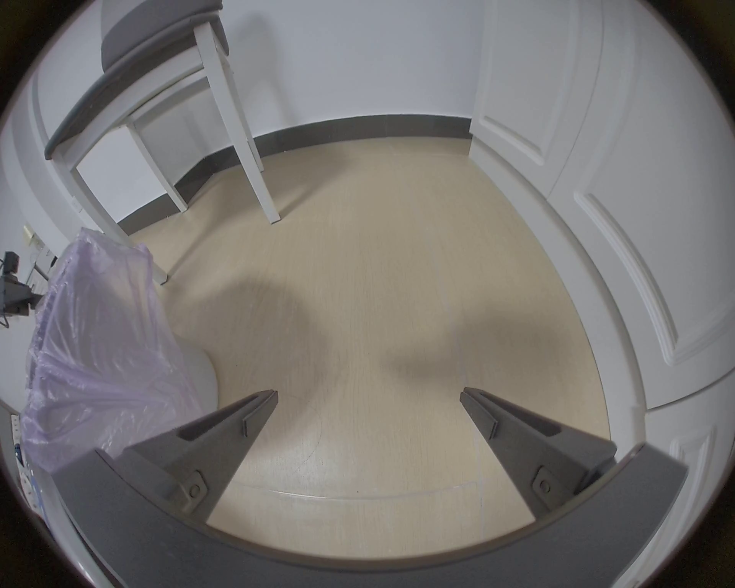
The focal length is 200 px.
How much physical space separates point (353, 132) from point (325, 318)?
761 mm

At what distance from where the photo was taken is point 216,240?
0.412m

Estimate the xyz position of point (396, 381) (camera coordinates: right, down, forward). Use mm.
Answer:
(38, 110, 237)

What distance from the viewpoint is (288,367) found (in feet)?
0.832

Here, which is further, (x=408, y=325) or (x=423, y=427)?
(x=408, y=325)

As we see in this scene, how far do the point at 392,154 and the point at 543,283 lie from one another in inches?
22.75

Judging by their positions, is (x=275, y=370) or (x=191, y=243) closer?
(x=275, y=370)

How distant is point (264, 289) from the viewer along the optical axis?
1.061 feet

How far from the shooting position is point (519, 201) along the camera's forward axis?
37.7 cm

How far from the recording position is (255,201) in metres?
0.485

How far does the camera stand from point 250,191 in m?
0.521

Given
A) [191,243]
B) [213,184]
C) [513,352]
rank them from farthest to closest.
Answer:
[213,184] → [191,243] → [513,352]

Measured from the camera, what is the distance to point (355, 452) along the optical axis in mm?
196

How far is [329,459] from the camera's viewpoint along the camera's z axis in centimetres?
19.2

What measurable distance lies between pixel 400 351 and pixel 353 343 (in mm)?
65

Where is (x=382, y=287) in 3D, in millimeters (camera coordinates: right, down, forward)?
(25, -11, 309)

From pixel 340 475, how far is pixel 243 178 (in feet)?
2.854

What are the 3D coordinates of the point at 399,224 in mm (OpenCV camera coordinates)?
(67, -141, 383)

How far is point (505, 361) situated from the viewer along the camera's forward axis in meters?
0.235

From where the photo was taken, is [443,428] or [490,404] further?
[443,428]

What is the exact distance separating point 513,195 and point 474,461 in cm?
55.4

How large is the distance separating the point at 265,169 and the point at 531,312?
86.8cm

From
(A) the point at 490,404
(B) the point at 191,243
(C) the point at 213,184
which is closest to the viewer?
(A) the point at 490,404
